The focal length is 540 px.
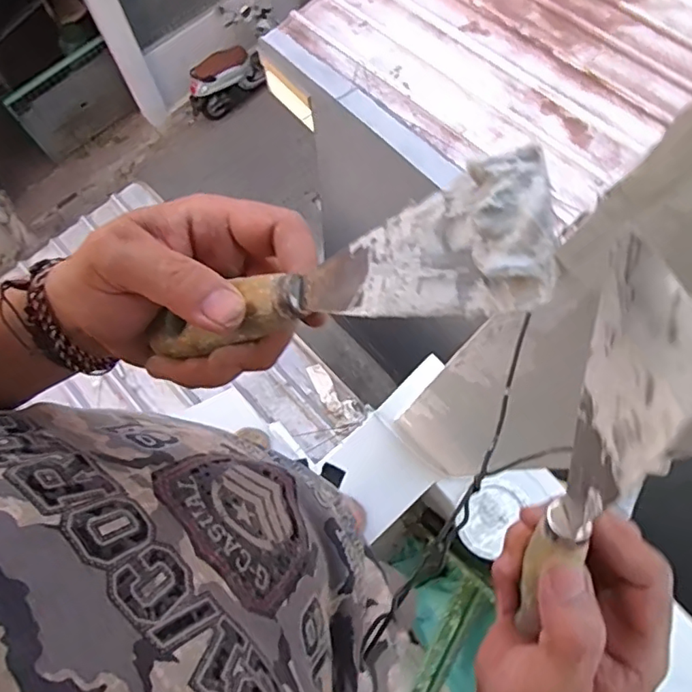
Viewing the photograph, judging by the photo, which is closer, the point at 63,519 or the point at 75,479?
the point at 63,519

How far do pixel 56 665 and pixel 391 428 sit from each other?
1174 mm

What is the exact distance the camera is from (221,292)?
0.202 metres

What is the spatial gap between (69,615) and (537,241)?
0.204m

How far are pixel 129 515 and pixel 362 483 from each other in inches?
43.63

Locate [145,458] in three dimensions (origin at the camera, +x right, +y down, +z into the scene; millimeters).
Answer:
(-112, 63, 304)

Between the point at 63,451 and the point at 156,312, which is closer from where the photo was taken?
the point at 156,312

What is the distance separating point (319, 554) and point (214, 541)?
3.82 inches

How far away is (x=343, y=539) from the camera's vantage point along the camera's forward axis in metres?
0.385

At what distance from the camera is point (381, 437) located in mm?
1341

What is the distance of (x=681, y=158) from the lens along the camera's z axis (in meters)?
0.261

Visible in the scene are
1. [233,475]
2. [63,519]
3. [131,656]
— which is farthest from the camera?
[233,475]

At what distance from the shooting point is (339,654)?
0.348m

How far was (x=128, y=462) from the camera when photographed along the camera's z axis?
29.2 centimetres

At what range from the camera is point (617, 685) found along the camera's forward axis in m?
0.218

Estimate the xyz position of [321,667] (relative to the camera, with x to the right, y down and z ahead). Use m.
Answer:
(-0.014, 0.187, 0.317)

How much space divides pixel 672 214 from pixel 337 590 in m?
0.304

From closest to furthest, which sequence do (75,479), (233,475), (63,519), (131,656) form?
(131,656) → (63,519) → (75,479) → (233,475)

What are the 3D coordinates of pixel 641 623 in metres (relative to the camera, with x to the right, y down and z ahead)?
(0.118, 0.111, 0.217)

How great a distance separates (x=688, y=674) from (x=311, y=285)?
1552 mm

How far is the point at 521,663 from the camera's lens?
225mm

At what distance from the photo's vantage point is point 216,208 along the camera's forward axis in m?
0.222

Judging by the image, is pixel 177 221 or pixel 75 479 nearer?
pixel 177 221
